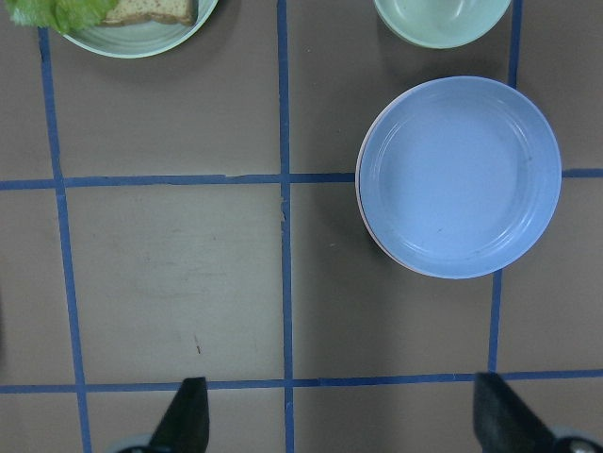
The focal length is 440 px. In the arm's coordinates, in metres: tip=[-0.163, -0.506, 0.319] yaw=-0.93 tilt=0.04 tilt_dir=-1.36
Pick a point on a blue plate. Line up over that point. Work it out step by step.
Blue plate: pixel (459, 165)
Going straight down, the gripper lands at: (307, 241)
Offset right in the image ≈ 0.166 m
Offset up in the image ≈ 0.080 m
Image right, in the arm's axes = (cos(yaw), sin(yaw)) = (cos(-0.93), sin(-0.93)) = (0.598, -0.802)
Image up, in the arm's axes = (-sin(yaw), cos(yaw)) = (0.802, 0.598)
Move = offset right × image right + offset up × image up = 0.166 × (0.598, -0.802) + 0.080 × (0.802, 0.598) = (0.163, -0.085) m
Target = tip + move = (-0.163, -0.506) + (0.163, -0.085) = (0.000, -0.591) m
Distance to move = √(0.163² + (-0.085)²) = 0.184 m
Already lined up (within 0.02 m)? 0.184 ≥ 0.02, so no
